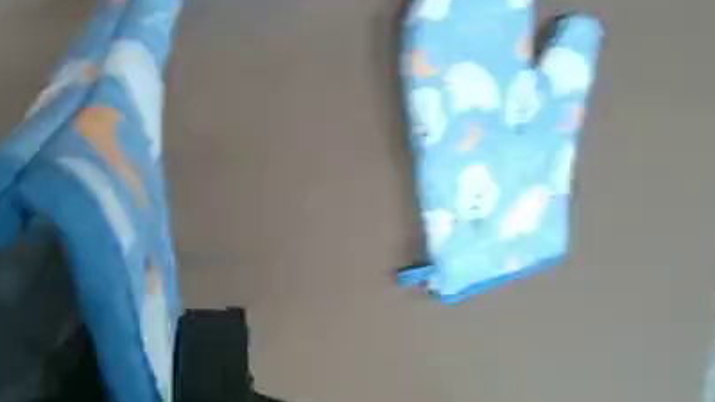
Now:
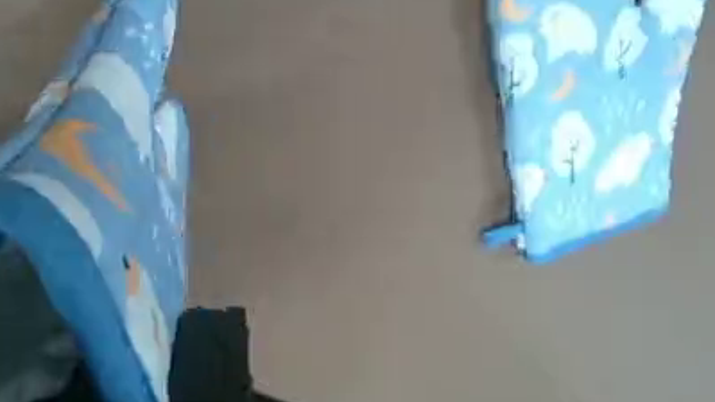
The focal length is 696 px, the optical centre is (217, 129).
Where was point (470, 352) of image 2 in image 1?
[386, 389]
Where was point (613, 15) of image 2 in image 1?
[512, 76]
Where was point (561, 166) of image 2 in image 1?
[468, 212]
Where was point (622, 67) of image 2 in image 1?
[521, 124]
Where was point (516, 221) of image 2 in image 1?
[428, 263]
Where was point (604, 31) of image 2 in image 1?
[504, 90]
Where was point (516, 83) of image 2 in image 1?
[426, 133]
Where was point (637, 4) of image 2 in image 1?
[533, 67]
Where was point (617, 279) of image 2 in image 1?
[522, 322]
